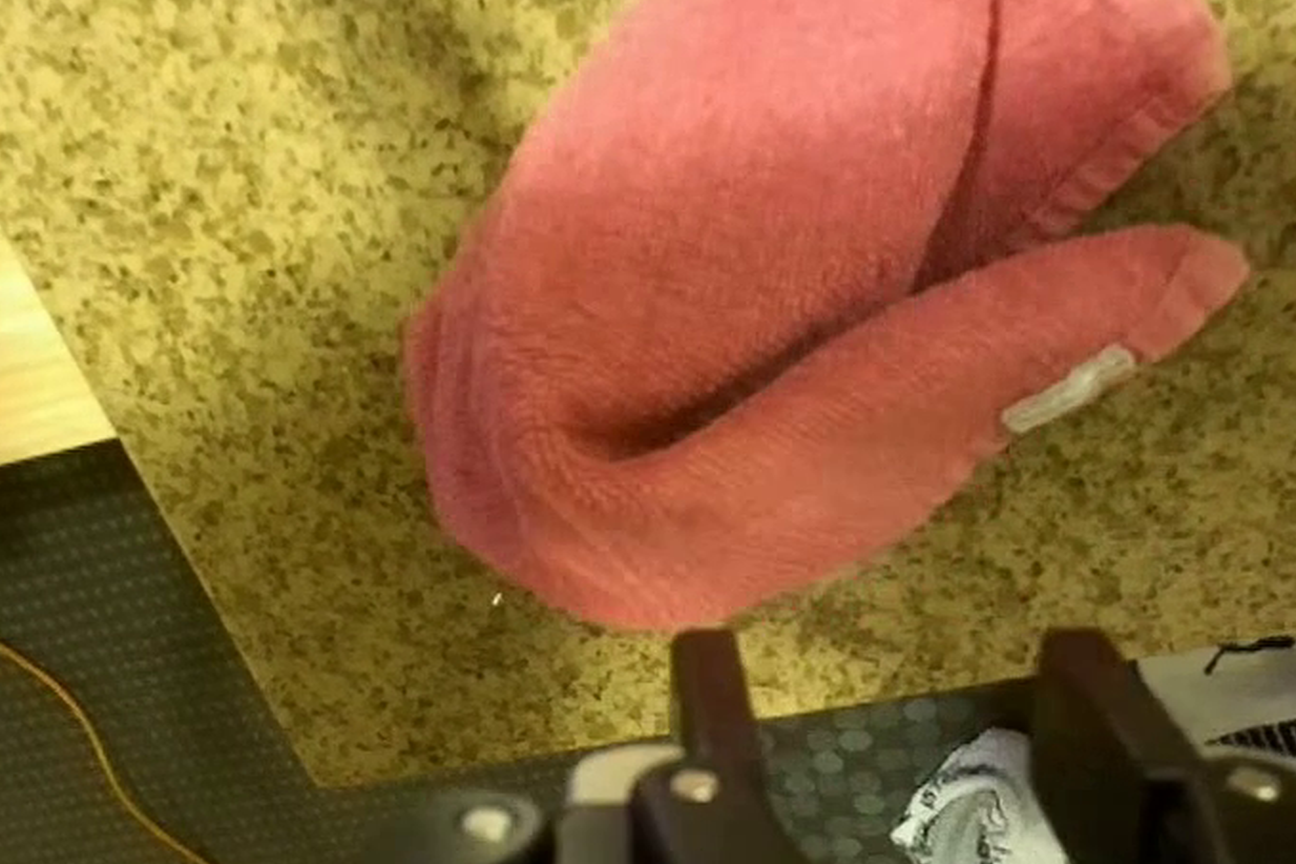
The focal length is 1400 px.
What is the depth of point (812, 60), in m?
0.261
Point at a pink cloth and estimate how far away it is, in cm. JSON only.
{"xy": [762, 292], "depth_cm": 26.8}
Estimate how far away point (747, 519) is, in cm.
26.6
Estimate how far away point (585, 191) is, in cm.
26.2
